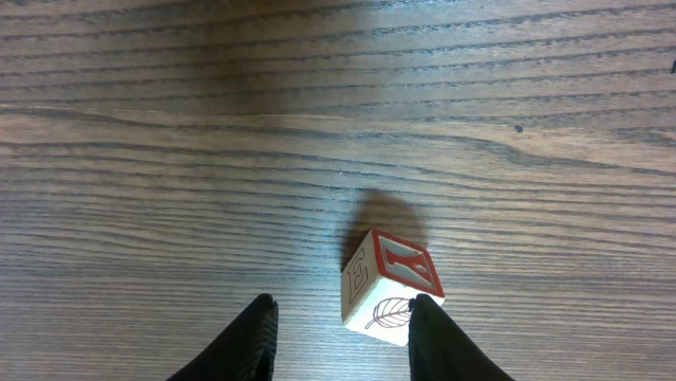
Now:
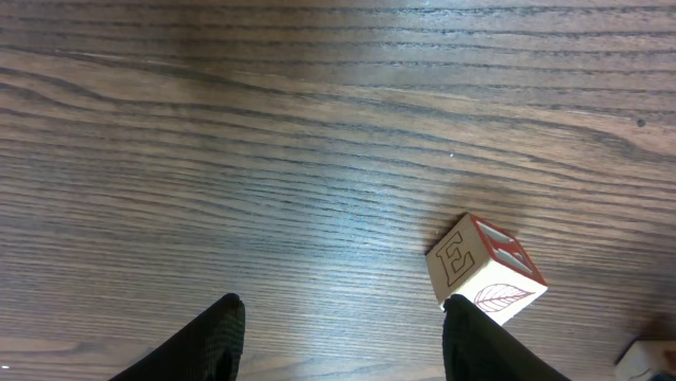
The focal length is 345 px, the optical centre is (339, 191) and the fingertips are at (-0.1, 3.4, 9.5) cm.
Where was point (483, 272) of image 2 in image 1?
[374, 287]
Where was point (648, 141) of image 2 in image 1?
[531, 145]
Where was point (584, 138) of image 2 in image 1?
[467, 147]
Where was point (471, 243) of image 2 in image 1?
[368, 259]
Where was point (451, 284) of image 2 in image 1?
[351, 301]
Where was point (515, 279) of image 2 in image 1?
[409, 293]
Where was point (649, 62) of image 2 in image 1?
[507, 71]
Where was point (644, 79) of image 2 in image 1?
[508, 87]
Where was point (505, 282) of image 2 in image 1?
[398, 296]
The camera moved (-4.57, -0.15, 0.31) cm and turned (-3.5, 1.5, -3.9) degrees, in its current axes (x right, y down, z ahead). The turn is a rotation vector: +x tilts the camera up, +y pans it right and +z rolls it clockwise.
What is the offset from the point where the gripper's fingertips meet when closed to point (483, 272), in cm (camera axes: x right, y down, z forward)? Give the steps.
In image 1: (374, 287)
Lens distortion: small
With the camera's turn undone = (374, 287) rotated by (3.5, -1.5, 3.9) degrees = (359, 266)
Disparity in x = 359 - 483 = -124 px
Pixels from centre = 359 - 339 = 20 px
Depth = (focal length * move right - pixels from centre * move ahead) / disparity = (345 * (-4.57) - 20 * 0.31) / (-124) = (-1576.65 - 6.2) / (-124) = -1582.85 / (-124) = 12.8 cm
Right of the camera = (x - centre x) * depth / focal length = (483 - 339) * 12.8 / 345 = 5.3 cm
Down from the camera = (y - centre y) * depth / focal length = (272 - 191) * 12.8 / 345 = 3.0 cm
Offset = (right, down, depth) - fingertips = (5.3, 3.0, 12.8) - (-0.1, 3.4, 9.5) = (5.4, -0.4, 3.3) cm
Between the fingers? no
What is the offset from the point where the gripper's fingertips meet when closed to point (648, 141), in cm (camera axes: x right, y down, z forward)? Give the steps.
In image 1: (531, 145)
Lens distortion: small
With the camera's turn undone = (531, 145) rotated by (3.5, -1.5, 3.9) degrees = (524, 137)
Disparity in x = 524 - 648 = -124 px
Pixels from centre = 524 - 339 = 185 px
Depth = (focal length * move right - pixels from centre * move ahead) / disparity = (345 * (-4.57) - 185 * 0.31) / (-124) = (-1576.65 - 57.35) / (-124) = -1634 / (-124) = 13.2 cm
Right of the camera ≈ 12.0 cm
Down from the camera ≈ -2.0 cm
Offset = (right, down, depth) - fingertips = (12.0, -2.0, 13.2) - (-0.1, 3.4, 9.5) = (12.1, -5.4, 3.7) cm
Between the fingers? no
